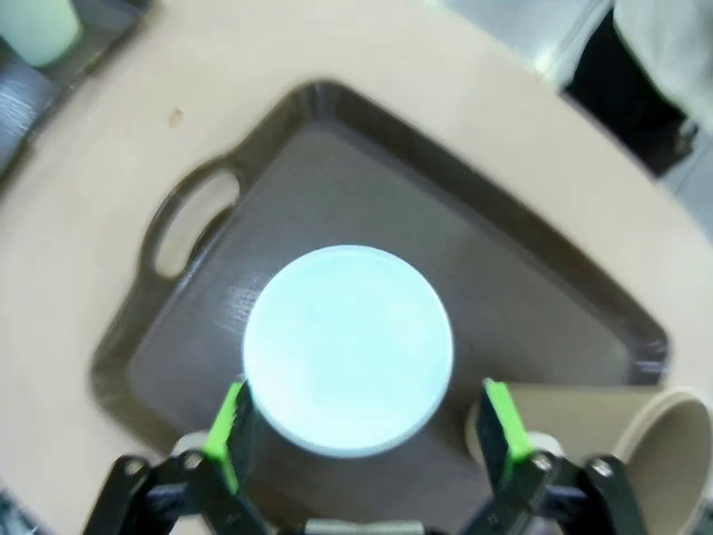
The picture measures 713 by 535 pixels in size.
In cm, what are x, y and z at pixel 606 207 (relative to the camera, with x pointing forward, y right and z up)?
(31.4, 22.0, 6.2)

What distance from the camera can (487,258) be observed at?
0.938ft

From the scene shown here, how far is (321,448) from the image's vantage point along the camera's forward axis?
207 mm

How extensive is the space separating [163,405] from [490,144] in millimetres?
313

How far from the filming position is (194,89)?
0.913ft

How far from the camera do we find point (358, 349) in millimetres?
216

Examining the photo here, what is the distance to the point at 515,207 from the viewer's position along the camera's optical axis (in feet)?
0.90

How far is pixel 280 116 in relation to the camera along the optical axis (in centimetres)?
26.3

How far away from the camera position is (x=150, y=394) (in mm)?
241

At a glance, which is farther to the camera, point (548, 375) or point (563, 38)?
point (563, 38)

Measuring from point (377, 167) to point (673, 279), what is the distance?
12.20 inches

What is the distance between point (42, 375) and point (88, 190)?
147 millimetres

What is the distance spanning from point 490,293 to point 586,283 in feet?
0.28

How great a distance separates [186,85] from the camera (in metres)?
0.28

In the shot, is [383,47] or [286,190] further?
[383,47]

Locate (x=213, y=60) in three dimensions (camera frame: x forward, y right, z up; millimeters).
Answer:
(284, -122, 177)

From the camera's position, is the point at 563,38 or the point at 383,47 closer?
the point at 383,47

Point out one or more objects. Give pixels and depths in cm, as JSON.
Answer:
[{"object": "tan tumbler", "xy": [579, 418], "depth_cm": 15.7}]
